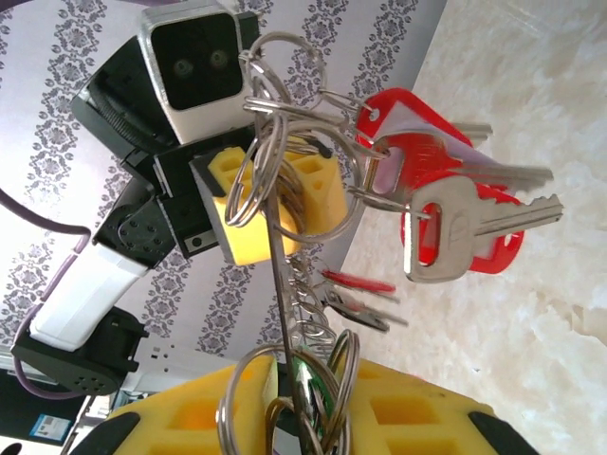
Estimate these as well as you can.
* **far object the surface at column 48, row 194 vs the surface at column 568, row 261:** surface at column 48, row 194
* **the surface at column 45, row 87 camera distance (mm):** 662
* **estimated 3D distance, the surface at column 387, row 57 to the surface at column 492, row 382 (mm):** 645
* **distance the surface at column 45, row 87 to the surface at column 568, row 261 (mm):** 823
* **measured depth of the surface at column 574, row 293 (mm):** 309
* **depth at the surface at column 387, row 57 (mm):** 761
